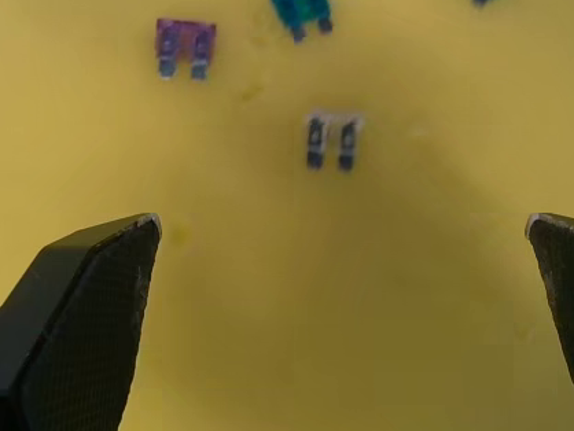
Estimate the real-world distance between point (x=300, y=80) and point (x=203, y=169). Roughly is fine. 4 cm
I'd like the distance from the camera to point (x=562, y=264). Roughly is fine. 9 cm
In terms of distance to the camera, which is greater: point (x=66, y=262) or point (x=401, y=154)? point (x=401, y=154)
Of the two, point (x=131, y=301) and point (x=300, y=80), which is closest to the camera? point (x=131, y=301)
Tell me the distance from the viewpoint to point (x=343, y=21). Roughly is fine. 18 cm
Give me the depth of point (x=203, y=169). Roughly is fine. 16 cm
Measure how far point (x=401, y=154) and point (x=131, y=301) are from each other. Roughly is fine. 11 cm
